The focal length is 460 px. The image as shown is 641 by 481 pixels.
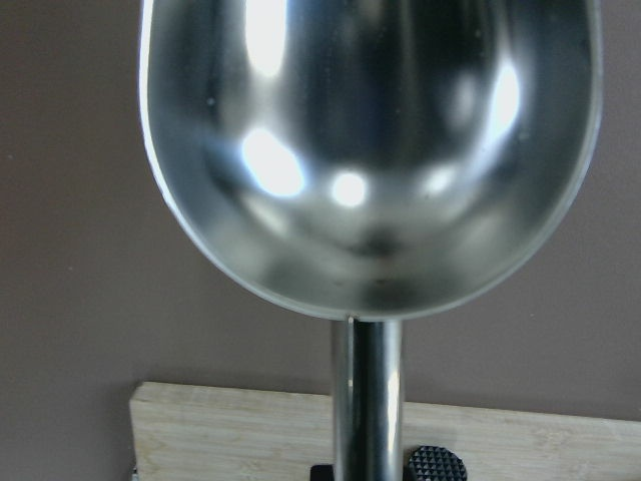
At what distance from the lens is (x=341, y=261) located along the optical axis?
10.0cm

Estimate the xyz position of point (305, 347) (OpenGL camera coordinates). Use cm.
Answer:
(-0.9, -6.4, -27.3)

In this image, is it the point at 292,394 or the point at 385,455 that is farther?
the point at 292,394

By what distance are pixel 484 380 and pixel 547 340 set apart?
0.043 metres

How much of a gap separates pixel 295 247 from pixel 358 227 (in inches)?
0.60

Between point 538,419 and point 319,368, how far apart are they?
0.132 metres

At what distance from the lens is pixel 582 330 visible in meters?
0.258

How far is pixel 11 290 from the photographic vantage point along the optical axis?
272mm

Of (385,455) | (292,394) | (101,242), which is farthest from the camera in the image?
(292,394)

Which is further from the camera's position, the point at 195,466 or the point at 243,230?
the point at 195,466

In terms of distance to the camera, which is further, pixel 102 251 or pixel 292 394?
pixel 292 394

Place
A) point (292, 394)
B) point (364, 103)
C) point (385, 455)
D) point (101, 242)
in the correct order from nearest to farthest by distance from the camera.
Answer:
point (385, 455), point (364, 103), point (101, 242), point (292, 394)

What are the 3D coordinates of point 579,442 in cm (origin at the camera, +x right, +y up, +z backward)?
(15.0, -11.8, -26.8)

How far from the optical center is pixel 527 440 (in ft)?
0.884

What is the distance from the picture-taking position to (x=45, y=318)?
27.8 centimetres

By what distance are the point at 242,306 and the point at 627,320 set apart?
0.214 m

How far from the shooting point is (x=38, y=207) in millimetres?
251

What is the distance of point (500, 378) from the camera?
0.895ft

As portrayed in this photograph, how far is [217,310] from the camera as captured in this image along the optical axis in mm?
268

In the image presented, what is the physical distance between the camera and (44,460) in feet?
1.060

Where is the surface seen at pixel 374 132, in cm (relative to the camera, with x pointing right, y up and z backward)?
(1.3, 2.6, -11.2)

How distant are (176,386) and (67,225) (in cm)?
11.4

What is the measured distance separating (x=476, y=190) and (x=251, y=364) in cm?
21.0
